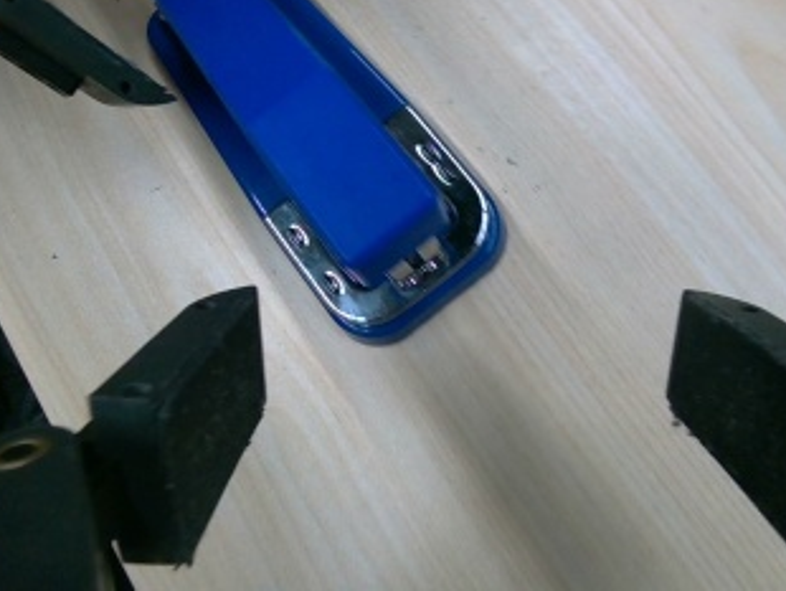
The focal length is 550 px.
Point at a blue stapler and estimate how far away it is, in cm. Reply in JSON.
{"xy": [376, 206], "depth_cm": 10.8}
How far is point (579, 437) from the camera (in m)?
0.153
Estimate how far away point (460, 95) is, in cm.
17.2
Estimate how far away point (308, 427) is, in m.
0.163
